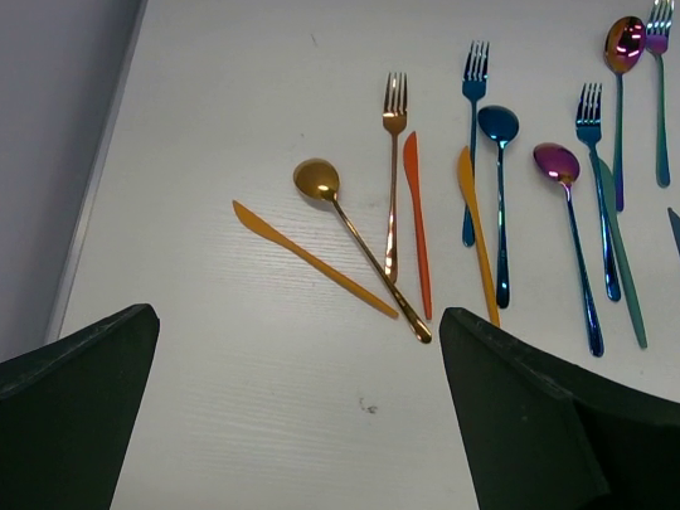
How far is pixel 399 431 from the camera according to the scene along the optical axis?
41.0 cm

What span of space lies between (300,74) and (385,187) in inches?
6.01

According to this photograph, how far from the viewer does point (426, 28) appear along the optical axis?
526 millimetres

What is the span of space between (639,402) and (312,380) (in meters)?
0.360

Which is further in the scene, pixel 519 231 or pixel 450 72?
pixel 450 72

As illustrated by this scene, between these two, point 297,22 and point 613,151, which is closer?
point 613,151

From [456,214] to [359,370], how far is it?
17.0 cm

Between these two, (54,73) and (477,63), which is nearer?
(54,73)

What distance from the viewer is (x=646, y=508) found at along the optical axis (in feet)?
0.204

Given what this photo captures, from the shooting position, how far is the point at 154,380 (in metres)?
0.419

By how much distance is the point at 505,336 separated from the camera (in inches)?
4.52

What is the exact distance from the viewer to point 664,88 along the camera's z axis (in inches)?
19.92

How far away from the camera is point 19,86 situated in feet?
1.304

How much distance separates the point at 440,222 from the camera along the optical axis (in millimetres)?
464

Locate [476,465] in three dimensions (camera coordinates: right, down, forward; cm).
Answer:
(3.3, 5.1, 11.9)

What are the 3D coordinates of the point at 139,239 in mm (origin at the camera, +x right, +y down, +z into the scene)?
(-190, -14, 456)

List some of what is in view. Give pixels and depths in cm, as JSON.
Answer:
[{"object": "gold spoon", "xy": [319, 180], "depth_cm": 46.4}]

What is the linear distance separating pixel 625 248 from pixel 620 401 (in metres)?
0.437
